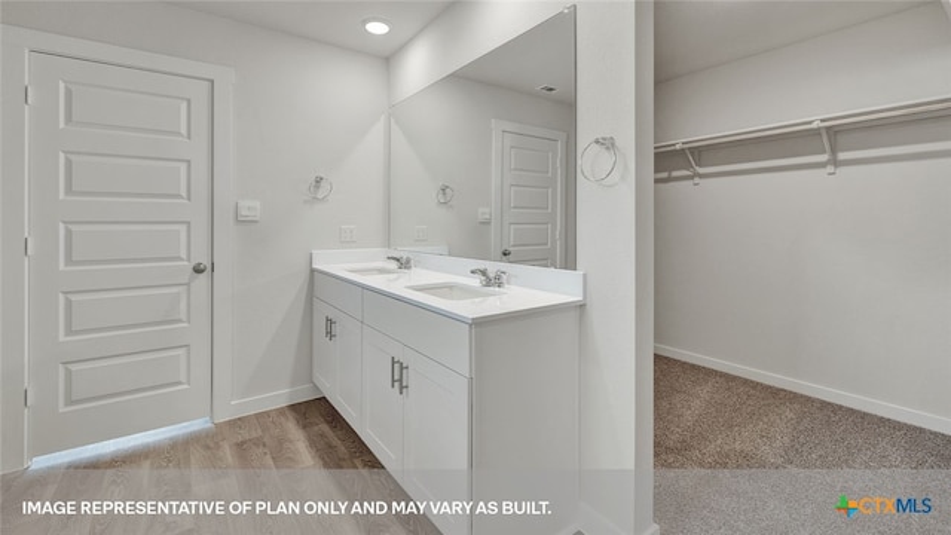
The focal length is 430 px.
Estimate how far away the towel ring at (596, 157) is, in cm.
150.2
